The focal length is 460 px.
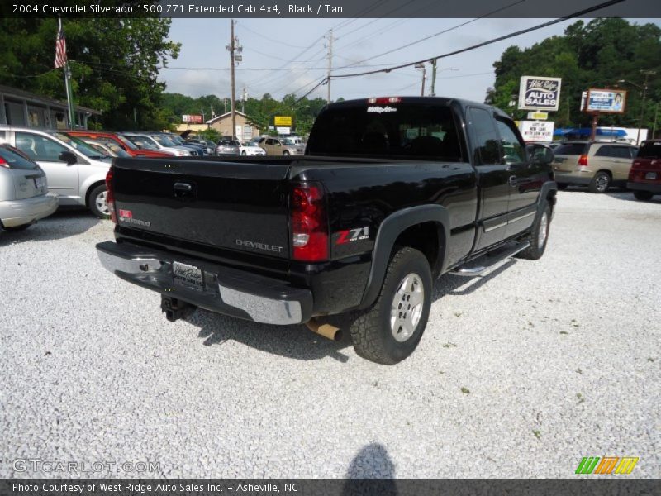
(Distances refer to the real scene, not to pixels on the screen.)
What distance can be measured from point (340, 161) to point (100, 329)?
8.43 ft

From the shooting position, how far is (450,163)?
4.00 meters

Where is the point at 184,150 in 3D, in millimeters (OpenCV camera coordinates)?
(-6363, -4236, 20234)

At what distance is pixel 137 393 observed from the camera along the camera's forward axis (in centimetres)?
306

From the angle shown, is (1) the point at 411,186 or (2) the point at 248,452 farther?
(1) the point at 411,186

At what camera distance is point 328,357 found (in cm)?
363

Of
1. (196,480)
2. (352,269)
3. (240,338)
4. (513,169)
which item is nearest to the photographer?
(196,480)

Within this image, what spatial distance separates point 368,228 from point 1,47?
37378 mm

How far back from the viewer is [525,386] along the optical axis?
128 inches

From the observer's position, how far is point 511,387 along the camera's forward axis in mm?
3246

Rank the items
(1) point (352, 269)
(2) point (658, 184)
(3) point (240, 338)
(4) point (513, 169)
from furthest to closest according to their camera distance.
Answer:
(2) point (658, 184) > (4) point (513, 169) > (3) point (240, 338) > (1) point (352, 269)

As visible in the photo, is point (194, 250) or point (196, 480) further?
point (194, 250)

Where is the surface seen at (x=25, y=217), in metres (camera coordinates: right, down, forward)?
(-4.37, -0.43, 6.64)

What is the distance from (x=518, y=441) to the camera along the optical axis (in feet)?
8.77

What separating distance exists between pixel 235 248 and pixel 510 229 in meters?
3.53

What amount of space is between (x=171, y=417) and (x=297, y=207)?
1498 mm

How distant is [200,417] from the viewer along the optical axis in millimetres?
2834

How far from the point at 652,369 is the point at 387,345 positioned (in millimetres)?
2060

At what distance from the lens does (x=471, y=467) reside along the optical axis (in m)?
2.46

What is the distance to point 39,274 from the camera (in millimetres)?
5504

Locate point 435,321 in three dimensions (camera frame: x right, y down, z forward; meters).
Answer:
(0.98, 0.70, 4.36)

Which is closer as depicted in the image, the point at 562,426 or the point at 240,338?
the point at 562,426

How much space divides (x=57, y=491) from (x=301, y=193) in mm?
1905
